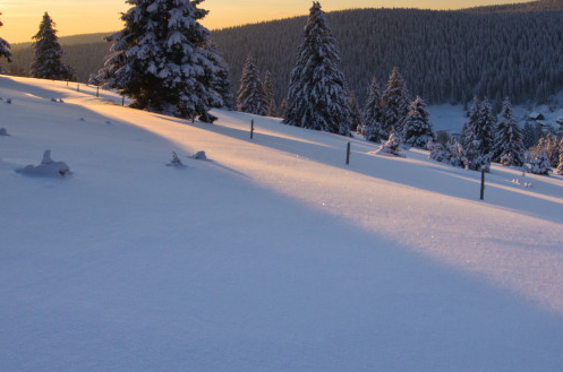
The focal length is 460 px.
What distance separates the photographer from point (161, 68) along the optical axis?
21.6 m

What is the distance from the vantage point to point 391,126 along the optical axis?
4910 cm

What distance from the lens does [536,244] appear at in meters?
6.49

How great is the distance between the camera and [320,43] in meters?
35.8

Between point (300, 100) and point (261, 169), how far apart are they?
87.7 ft

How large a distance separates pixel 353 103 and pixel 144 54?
48987mm

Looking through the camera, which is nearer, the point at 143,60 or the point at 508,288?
the point at 508,288

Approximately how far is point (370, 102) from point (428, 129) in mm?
19215

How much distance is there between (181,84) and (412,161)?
1115 cm

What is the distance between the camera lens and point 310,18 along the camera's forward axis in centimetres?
3482

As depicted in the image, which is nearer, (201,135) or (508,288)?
(508,288)

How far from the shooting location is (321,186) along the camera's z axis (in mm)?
9535

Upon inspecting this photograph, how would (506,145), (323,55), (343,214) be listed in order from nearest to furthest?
(343,214), (323,55), (506,145)

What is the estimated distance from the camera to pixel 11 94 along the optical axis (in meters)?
18.3

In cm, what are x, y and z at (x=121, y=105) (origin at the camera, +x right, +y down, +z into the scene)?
(-709, -374, 2218)

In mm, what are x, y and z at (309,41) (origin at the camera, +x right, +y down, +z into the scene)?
(2313, -11575, 35869)

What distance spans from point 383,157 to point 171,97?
10.6 metres

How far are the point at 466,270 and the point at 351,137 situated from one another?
1251 inches

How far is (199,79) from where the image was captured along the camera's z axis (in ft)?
74.4

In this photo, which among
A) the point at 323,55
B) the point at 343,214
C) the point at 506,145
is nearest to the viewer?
the point at 343,214

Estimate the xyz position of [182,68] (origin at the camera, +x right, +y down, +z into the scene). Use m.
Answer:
(-4.32, -5.36, 21.32)

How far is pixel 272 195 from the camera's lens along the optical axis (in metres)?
8.21

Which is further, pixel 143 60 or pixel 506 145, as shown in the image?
pixel 506 145
